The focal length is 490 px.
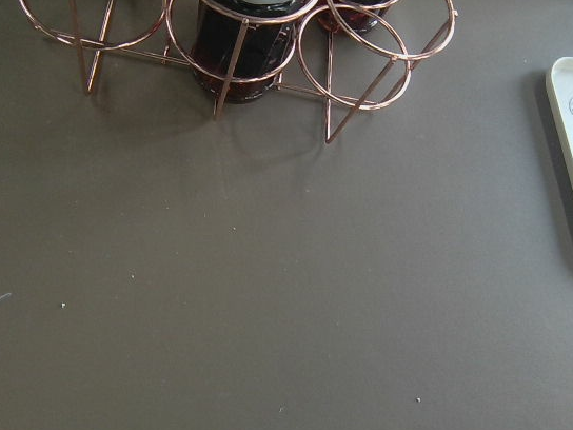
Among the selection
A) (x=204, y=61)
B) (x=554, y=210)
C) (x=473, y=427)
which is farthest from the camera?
(x=554, y=210)

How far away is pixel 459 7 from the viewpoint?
476mm

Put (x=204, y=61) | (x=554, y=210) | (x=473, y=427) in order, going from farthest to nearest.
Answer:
(x=554, y=210) > (x=473, y=427) > (x=204, y=61)

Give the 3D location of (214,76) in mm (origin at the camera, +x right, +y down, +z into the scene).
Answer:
(-47, -91, 321)

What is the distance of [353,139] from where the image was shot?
39.6 centimetres

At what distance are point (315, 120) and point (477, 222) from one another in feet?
0.523

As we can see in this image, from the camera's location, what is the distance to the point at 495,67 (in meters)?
0.465

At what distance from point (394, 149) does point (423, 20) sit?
145 mm

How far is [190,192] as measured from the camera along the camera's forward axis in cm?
34.5

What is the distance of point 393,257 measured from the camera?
37.4 centimetres

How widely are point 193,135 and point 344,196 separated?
12.3cm

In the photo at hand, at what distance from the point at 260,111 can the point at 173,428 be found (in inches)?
9.06

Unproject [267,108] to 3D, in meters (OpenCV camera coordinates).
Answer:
(-0.015, -0.084, 0.382)

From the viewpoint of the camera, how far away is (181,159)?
35.1cm

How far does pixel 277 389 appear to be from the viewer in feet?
1.054

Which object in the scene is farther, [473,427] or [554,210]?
[554,210]

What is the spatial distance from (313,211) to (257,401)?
0.452 ft

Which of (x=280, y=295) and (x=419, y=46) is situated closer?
(x=280, y=295)

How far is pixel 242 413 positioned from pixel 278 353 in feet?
0.142

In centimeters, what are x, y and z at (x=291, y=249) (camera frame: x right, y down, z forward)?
(0.3, 2.5, 35.3)

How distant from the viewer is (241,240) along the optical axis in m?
0.345

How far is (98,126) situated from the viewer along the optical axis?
341mm

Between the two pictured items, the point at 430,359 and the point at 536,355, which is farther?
the point at 536,355
